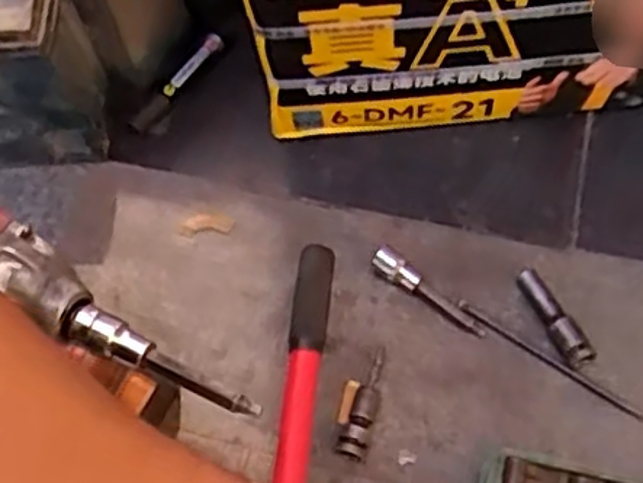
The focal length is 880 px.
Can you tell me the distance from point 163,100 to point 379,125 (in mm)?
189

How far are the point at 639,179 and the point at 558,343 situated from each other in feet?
0.551

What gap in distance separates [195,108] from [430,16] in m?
0.249

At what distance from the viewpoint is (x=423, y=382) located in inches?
25.09

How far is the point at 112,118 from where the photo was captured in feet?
2.444

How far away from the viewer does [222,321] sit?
0.692 meters

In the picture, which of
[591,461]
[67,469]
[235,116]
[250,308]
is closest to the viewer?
[67,469]

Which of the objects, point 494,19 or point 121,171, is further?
point 121,171

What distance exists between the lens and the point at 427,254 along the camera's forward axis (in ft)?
2.244

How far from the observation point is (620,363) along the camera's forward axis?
63.1 cm

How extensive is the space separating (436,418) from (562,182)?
22.1 cm

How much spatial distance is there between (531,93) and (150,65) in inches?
12.36

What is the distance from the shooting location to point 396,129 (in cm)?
73.2

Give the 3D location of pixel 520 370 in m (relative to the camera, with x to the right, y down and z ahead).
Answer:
(0.145, 0.094, 0.639)

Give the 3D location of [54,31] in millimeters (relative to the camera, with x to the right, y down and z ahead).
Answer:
(-189, -149, 619)

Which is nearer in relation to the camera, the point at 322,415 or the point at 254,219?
the point at 322,415

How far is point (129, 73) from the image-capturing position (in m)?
0.719

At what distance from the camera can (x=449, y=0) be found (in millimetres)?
594

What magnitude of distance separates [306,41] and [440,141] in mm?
168

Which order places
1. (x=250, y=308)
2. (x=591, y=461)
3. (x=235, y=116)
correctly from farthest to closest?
(x=235, y=116) > (x=250, y=308) > (x=591, y=461)

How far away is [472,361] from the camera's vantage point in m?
0.643

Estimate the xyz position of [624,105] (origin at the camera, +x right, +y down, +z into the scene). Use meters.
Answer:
(0.253, -0.114, 0.723)

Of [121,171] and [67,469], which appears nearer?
[67,469]
